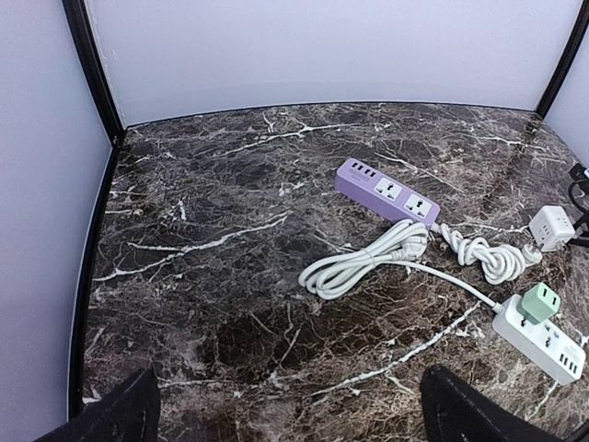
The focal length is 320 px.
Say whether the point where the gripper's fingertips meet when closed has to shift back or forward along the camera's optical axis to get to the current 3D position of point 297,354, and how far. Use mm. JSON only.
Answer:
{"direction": "forward", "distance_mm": 232}

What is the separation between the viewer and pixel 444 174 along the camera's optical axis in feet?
1.660

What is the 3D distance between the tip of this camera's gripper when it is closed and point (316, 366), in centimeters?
24.6

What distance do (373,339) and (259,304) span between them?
0.138 metres

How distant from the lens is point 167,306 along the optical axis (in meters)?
0.353

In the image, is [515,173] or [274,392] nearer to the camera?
[274,392]

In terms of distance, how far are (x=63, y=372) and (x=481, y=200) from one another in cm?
69.1

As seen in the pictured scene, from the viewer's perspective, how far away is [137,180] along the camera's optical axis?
0.481 m

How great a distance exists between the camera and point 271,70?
22.76 inches

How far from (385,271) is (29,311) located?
0.447 metres

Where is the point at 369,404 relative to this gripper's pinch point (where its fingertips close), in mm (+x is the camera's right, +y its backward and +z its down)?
(85, -195, 138)

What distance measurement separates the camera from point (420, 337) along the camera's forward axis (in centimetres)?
33.4

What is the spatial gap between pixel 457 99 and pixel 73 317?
0.935m

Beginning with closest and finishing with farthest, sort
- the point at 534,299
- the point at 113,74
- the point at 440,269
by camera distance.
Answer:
the point at 534,299, the point at 440,269, the point at 113,74

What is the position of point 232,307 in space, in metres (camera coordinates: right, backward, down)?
(-0.063, -0.356, 0.099)

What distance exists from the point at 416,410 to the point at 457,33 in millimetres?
720

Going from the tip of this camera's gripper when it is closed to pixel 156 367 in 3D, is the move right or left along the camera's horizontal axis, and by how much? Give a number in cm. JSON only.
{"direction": "left", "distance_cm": 14.7}

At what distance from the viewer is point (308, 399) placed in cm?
29.3

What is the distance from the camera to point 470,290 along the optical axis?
360 mm

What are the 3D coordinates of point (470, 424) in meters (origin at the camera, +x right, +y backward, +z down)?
(0.048, -0.061, 0.053)

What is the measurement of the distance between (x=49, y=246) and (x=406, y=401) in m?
0.484

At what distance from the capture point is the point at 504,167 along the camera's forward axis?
0.533 meters

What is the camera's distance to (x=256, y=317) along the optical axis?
350mm

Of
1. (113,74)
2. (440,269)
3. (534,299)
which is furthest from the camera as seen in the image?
(113,74)

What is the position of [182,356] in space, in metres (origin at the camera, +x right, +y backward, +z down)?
(-0.116, -0.317, 0.149)

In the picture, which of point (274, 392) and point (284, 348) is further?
point (284, 348)

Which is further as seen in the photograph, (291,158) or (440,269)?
(291,158)
